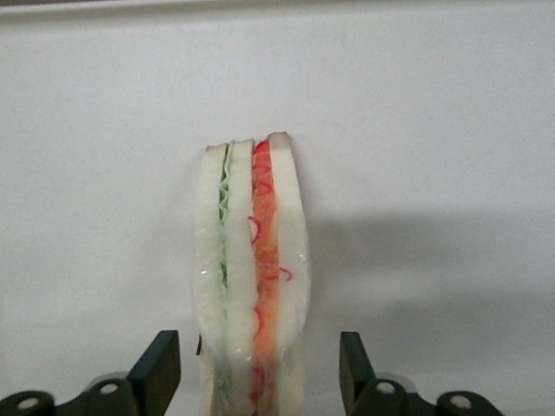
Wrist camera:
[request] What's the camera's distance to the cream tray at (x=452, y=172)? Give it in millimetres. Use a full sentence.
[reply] The cream tray at (x=452, y=172) lies at roughly 220 millimetres from the camera.
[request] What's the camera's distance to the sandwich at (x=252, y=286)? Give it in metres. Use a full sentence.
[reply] The sandwich at (x=252, y=286) lies at roughly 0.156 metres from the camera.
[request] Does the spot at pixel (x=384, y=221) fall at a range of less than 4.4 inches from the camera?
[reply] no
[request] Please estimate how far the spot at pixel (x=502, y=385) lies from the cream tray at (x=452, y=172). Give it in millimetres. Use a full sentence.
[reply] The straight-line distance between the spot at pixel (x=502, y=385) and the cream tray at (x=452, y=172) is 136 millimetres.
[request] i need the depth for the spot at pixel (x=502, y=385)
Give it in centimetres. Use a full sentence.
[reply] The spot at pixel (x=502, y=385) is at a depth of 23.5 centimetres.
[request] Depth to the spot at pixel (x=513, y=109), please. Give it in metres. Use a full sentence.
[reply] The camera is separated from the spot at pixel (x=513, y=109) by 0.215 metres.
